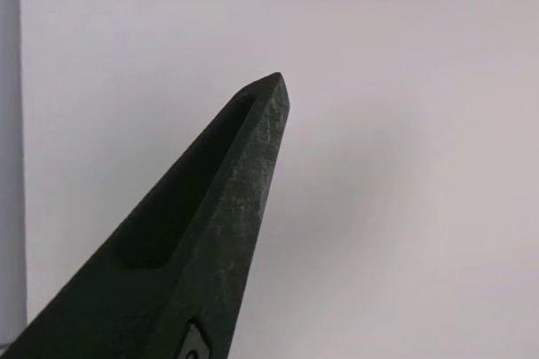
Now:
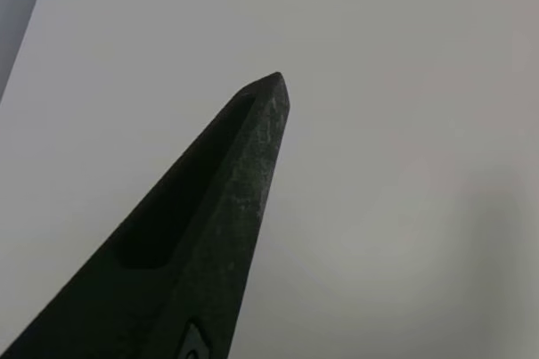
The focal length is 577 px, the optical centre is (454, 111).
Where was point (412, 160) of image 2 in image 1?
[377, 355]
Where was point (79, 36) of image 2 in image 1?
[77, 252]
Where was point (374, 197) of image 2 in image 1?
out of view
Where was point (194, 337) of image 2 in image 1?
on the gripper
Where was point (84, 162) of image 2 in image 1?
out of view
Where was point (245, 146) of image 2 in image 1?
on the gripper
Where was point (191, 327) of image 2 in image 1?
on the gripper
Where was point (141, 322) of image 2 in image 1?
on the gripper
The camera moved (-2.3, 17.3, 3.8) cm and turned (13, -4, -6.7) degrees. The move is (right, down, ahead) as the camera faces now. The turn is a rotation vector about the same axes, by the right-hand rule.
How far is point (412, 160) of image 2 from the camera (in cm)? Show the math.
In image 1: (377, 355)
Lens distortion: small
With the camera's turn undone = (377, 355) rotated by (-13, 4, 6.7) degrees = (371, 515)
Parallax in y = 515 − 160 = 355 px
Pixels from centre = 515 − 111 = 404 px
Depth = (focal length × move down − pixels from centre × move ahead) ÷ parallax = (577 × 17.3 − 404 × 3.8) ÷ 355 = (9982.1 − 1535.2) ÷ 355 = 8446.9 ÷ 355 = 23.8 cm
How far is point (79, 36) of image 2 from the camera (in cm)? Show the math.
In image 1: (77, 252)
Lens distortion: small
With the camera's turn undone = (77, 252) rotated by (-13, 4, 6.7) degrees = (85, 345)
Parallax in y = 345 − 36 = 309 px
Pixels from centre = 345 − 111 = 234 px
Depth = (focal length × move down − pixels from centre × move ahead) ÷ parallax = (577 × 17.3 − 234 × 3.8) ÷ 309 = (9982.1 − 889.2) ÷ 309 = 9092.9 ÷ 309 = 29.4 cm
